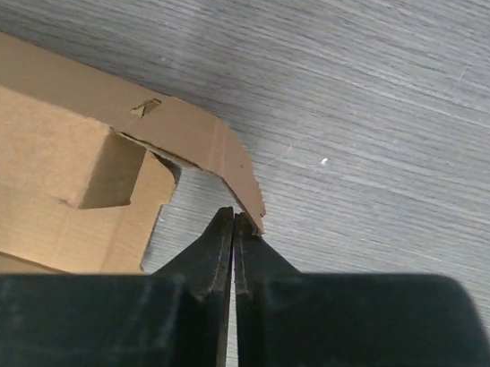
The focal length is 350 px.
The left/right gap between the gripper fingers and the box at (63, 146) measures 4.5 cm to the left.
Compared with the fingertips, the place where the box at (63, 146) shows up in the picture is higher.
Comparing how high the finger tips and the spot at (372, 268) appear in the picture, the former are higher.
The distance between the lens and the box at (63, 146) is 9.5 cm.
